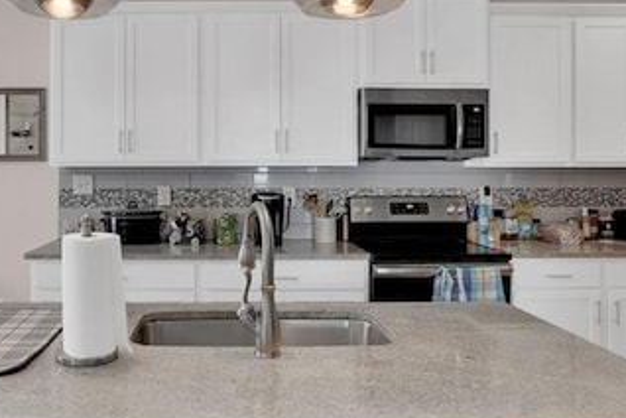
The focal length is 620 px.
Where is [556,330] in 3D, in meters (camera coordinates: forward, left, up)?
(1.83, -0.64, -0.32)

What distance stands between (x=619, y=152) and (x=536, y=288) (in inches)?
39.0

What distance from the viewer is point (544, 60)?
367 cm

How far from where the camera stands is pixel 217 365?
1.41 m

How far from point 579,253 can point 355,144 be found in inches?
50.5

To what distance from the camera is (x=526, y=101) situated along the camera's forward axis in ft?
12.1

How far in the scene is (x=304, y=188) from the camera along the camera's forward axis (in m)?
3.80

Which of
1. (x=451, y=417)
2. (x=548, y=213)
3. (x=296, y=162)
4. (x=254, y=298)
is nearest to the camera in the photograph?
(x=451, y=417)

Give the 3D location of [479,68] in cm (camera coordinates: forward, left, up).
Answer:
(351, -88, 77)

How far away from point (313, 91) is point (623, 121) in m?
1.77

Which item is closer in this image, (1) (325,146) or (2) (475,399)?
(2) (475,399)

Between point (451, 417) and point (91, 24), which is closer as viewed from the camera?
point (451, 417)

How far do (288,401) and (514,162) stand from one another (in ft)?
9.28

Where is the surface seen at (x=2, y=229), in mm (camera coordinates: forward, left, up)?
(3614, 1906, -130)

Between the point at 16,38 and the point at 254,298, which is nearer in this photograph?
the point at 254,298

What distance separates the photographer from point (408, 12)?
11.2ft

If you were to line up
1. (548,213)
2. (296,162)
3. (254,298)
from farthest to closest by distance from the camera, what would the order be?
(548,213) → (296,162) → (254,298)

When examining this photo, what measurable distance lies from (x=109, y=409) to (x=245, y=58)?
252 centimetres

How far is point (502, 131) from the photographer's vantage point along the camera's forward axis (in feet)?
12.1

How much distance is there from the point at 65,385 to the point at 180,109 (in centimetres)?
228

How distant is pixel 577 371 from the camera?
1.47 meters

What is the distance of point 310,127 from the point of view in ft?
11.2

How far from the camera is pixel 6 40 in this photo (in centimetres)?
352
